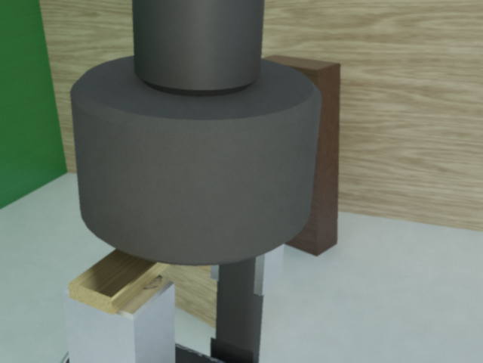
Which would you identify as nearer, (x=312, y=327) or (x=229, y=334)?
(x=229, y=334)

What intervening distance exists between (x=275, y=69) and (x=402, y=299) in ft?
6.555

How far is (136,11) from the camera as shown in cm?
18.0

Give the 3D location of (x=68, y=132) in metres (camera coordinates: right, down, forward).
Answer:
(-0.923, -0.259, 3.244)

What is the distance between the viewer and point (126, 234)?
183mm

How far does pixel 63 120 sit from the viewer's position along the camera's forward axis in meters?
3.226

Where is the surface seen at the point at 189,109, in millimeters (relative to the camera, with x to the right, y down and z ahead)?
(-15, -21, 174)

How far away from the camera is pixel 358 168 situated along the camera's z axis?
2632 millimetres

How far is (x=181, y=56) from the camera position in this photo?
0.578 ft

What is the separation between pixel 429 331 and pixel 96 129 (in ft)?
6.284

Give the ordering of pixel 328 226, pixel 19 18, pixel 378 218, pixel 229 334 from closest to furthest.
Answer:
pixel 229 334 → pixel 328 226 → pixel 378 218 → pixel 19 18

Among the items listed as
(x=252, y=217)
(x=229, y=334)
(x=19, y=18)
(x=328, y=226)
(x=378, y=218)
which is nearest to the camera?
(x=252, y=217)

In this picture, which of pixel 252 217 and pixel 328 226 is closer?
pixel 252 217

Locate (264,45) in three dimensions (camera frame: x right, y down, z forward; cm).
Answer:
(9.8, -57.9, 260.3)

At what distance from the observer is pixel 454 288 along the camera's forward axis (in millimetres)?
2133

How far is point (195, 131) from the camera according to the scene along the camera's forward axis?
16.5 centimetres

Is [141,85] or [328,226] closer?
[141,85]

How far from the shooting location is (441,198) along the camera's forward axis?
2527mm

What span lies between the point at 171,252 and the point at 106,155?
0.034 meters

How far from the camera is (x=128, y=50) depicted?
2.895 meters

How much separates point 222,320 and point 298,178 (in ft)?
0.388

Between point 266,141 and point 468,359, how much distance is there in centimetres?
182.3

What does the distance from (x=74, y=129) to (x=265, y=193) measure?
63mm
